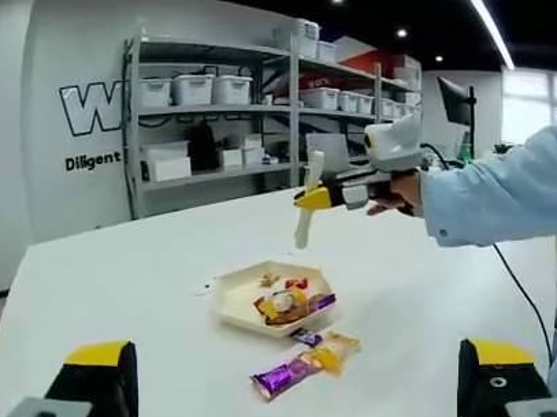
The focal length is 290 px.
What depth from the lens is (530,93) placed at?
12.498ft

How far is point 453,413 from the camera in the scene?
0.749 ft

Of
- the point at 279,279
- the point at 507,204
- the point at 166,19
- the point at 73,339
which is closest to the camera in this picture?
the point at 507,204

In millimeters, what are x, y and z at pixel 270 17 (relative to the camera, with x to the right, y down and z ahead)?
(-142, -2388, 3042)

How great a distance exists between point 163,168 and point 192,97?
0.59 meters

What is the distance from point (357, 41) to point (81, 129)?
427.4 centimetres

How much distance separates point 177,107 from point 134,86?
378 millimetres

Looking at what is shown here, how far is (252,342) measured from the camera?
0.40m

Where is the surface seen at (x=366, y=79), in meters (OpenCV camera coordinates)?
(1.236, -1.874, 3.762)

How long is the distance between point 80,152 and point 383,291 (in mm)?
2566

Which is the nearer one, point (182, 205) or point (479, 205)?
point (479, 205)

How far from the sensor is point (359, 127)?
433.7cm

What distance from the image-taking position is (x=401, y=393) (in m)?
0.28

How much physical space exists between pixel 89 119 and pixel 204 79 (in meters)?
1.10

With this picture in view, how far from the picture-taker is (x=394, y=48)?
183.06 inches

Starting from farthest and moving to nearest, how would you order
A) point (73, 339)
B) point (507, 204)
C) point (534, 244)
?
point (534, 244) > point (73, 339) > point (507, 204)

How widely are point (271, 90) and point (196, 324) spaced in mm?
3236

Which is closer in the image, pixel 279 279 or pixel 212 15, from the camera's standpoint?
pixel 279 279

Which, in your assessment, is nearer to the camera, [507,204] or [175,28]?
[507,204]

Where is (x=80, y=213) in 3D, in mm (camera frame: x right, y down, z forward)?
(-1771, 32, 2137)

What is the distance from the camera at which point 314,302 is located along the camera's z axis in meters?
0.43

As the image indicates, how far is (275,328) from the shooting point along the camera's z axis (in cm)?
39.6

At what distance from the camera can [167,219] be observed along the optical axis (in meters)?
1.00
